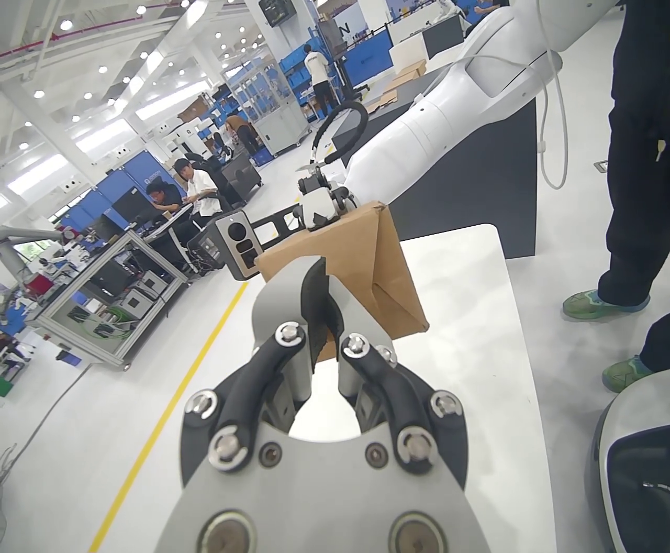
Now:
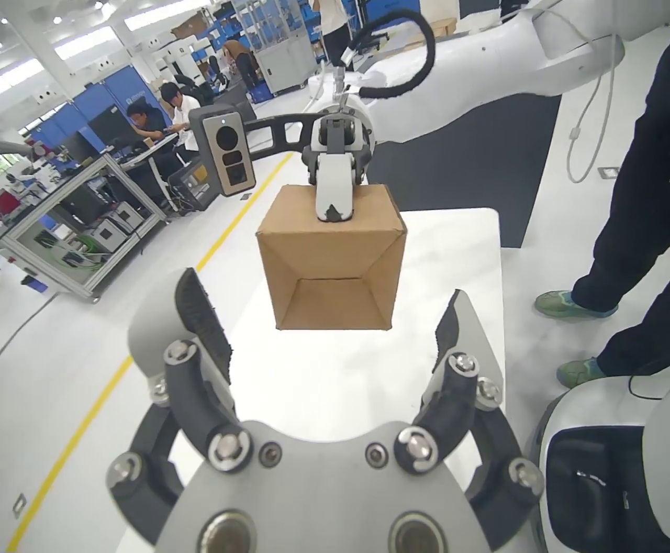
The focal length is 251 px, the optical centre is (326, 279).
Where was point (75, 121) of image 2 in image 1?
[100, 205]
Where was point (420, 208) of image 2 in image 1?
[424, 233]
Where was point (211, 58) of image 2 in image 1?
[215, 134]
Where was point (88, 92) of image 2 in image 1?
[110, 178]
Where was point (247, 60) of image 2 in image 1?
[247, 130]
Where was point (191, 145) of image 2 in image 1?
[205, 212]
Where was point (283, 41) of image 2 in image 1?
[276, 109]
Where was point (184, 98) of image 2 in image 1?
[195, 172]
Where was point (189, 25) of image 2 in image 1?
[193, 109]
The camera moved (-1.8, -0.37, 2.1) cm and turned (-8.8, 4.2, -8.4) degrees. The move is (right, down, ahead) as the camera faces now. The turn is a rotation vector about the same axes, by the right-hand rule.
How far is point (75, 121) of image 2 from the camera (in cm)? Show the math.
Match in image 1: (100, 205)
Lens distortion: too large to triangulate
Depth ≈ 408.3 cm
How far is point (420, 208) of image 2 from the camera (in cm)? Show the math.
Match in image 1: (424, 233)
Lens distortion: small
Corrected for the turn = (424, 233) rotated by (8.8, -4.2, 8.4) degrees = (415, 208)
Disparity in x = 415 − 420 = -5 px, too small to triangulate
Depth ≈ 132.7 cm
